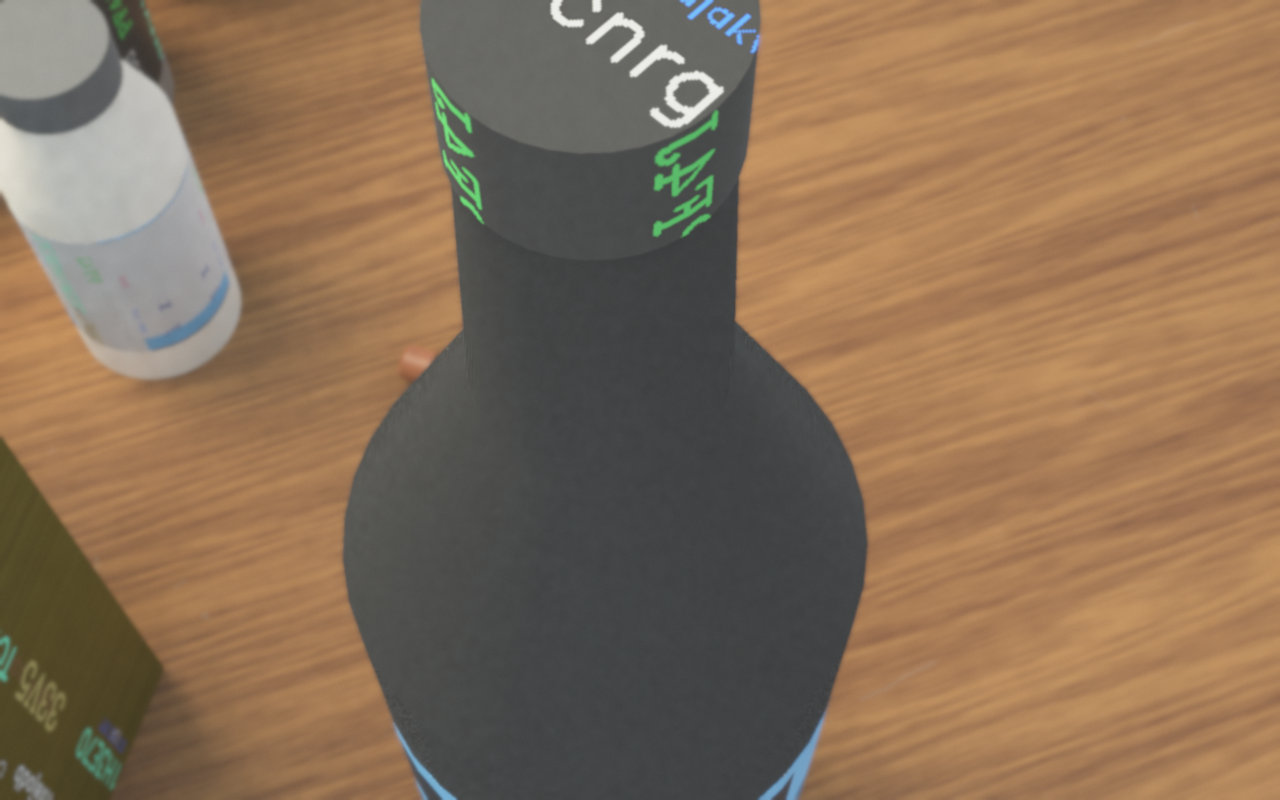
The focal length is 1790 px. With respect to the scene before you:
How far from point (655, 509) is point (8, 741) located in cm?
20.7

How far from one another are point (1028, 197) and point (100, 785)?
0.961 feet

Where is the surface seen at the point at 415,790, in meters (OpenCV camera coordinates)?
(-0.054, 0.094, 0.430)

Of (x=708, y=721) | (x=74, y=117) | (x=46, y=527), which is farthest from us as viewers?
(x=74, y=117)

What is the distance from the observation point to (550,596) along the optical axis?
0.721 feet

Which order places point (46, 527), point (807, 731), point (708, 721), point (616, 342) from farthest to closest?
point (46, 527)
point (807, 731)
point (708, 721)
point (616, 342)

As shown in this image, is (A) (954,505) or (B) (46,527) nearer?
(B) (46,527)

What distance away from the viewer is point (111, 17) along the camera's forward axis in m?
0.47

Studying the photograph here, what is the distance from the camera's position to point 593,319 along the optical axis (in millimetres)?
176

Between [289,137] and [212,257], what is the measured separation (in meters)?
0.07

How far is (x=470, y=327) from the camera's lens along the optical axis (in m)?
0.19

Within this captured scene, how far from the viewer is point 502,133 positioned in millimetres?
151

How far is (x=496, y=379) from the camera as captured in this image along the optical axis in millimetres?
196

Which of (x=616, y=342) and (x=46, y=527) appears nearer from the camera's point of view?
(x=616, y=342)

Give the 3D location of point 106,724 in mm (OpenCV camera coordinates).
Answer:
(-123, 75, 414)

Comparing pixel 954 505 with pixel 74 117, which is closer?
pixel 74 117

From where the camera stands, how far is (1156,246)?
50.2 cm

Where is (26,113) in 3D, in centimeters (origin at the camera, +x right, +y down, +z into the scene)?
(-13.2, -6.2, 38.7)

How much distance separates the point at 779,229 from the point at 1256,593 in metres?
0.16

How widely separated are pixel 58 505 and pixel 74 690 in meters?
0.09

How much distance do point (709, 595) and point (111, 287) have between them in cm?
26.0

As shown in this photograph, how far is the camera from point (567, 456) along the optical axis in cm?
20.2

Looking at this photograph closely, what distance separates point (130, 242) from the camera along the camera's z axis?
425mm
